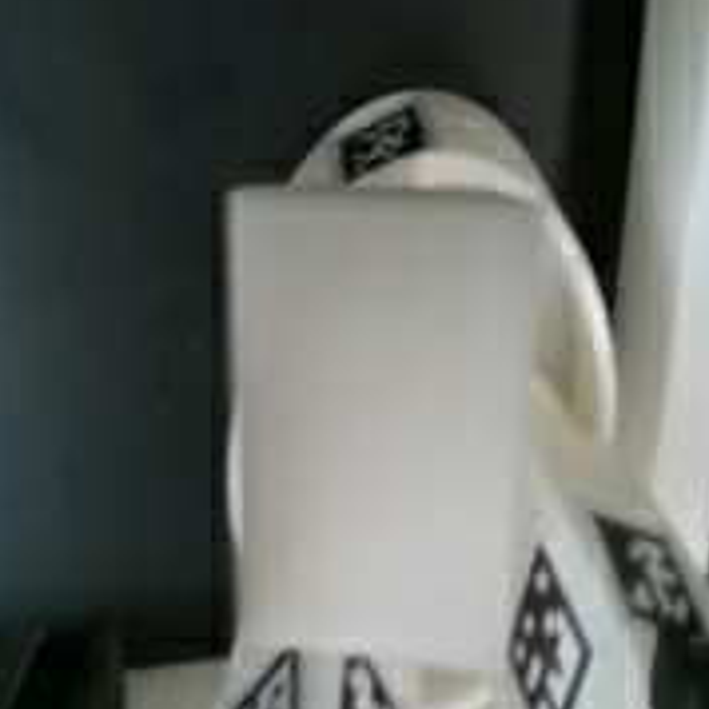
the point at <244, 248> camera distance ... 0.07 m
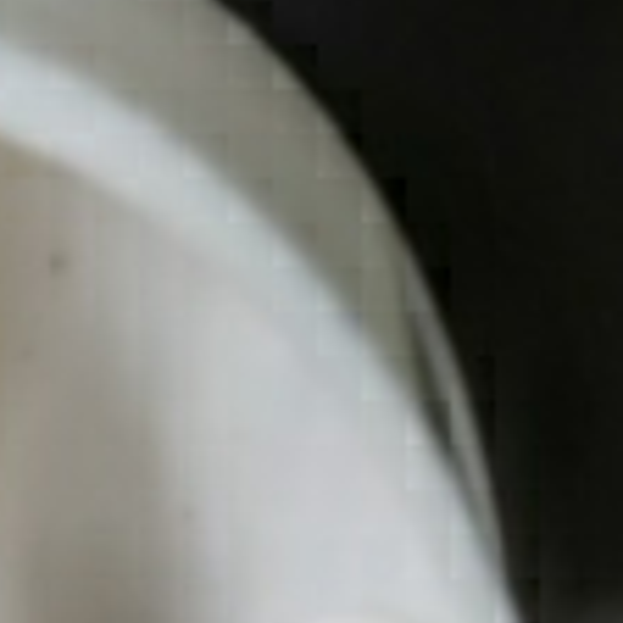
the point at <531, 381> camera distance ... 0.09 m
